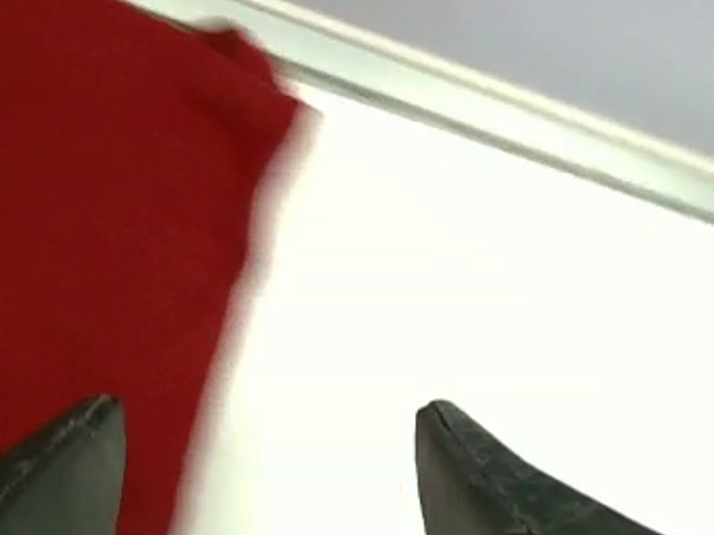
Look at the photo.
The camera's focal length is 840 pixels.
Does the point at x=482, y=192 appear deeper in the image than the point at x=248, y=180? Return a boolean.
true
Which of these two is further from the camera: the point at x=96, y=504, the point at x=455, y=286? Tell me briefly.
I'd go with the point at x=455, y=286.
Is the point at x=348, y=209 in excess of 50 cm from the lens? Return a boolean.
false
